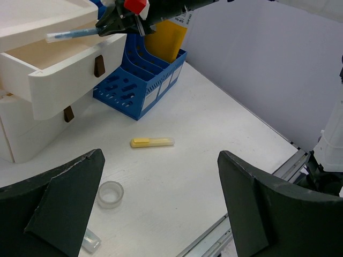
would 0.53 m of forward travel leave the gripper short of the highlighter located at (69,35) no
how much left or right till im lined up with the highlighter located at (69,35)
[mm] left 148
